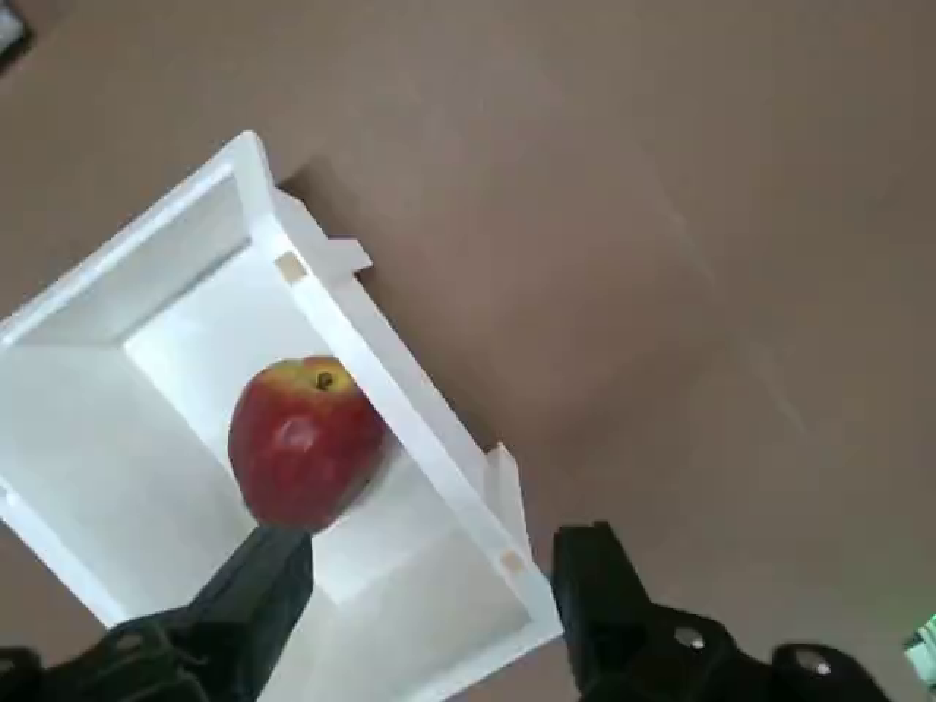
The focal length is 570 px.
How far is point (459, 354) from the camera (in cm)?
30.8
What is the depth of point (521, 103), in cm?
28.3
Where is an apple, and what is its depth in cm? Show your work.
Location: (304, 442)
Opposite edges: (253, 378), (347, 507)
Size in the image = sqrt((347 - 253)^2 + (507 - 378)^2) = 160 px
True size: about 7.5 cm
Distance = focal length * true size / size in the image = 570 * 7.5 / 160 = 26.7 cm
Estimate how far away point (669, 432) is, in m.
0.316
